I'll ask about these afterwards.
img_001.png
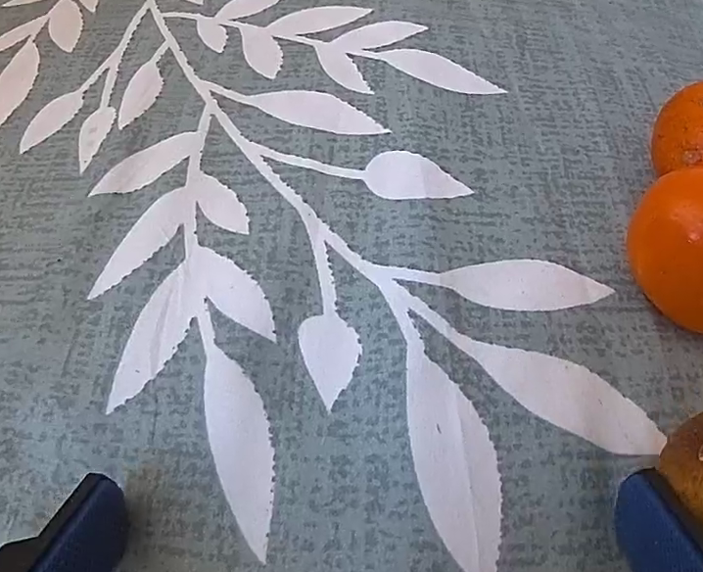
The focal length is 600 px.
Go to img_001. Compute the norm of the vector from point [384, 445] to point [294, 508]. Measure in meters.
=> 0.022 m
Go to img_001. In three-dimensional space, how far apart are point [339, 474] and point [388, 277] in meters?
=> 0.049 m
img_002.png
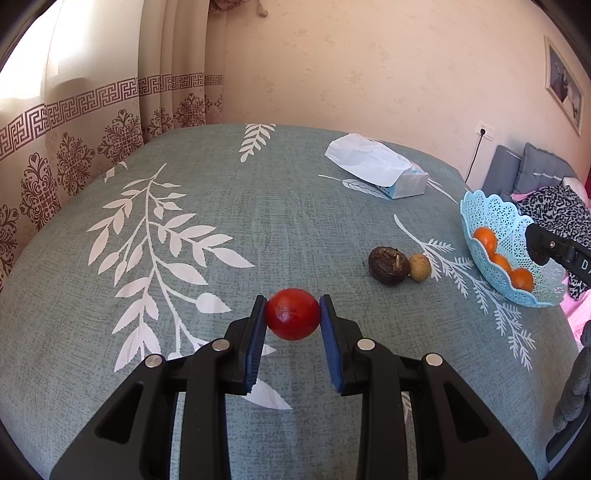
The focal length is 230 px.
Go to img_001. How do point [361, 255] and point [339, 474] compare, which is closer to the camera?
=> Point [339, 474]
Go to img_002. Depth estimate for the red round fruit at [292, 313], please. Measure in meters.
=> 0.106 m
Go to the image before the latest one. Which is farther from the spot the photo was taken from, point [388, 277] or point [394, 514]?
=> Point [388, 277]
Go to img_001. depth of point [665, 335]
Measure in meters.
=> 0.130 m
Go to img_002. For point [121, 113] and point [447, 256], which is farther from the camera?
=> Point [121, 113]
